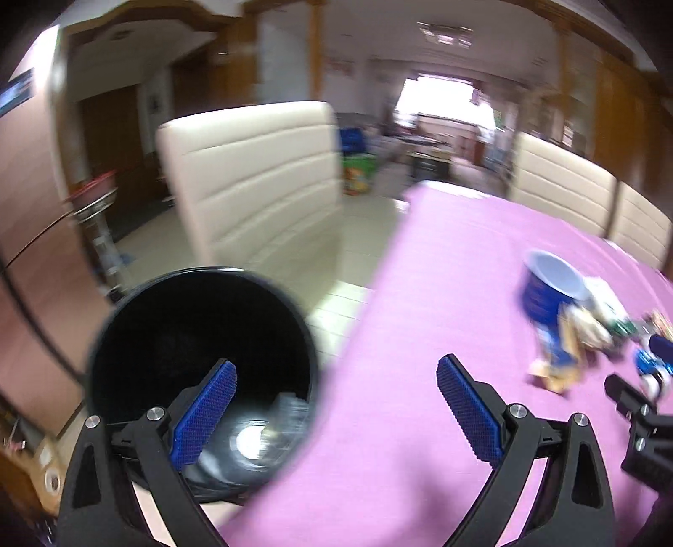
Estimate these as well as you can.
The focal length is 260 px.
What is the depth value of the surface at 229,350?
290 mm.
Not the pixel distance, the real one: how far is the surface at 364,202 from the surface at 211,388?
2691 mm.
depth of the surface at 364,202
2594 mm.
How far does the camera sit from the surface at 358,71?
3796 mm.
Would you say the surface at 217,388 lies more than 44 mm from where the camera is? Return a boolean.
True
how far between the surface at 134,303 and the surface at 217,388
199 mm.
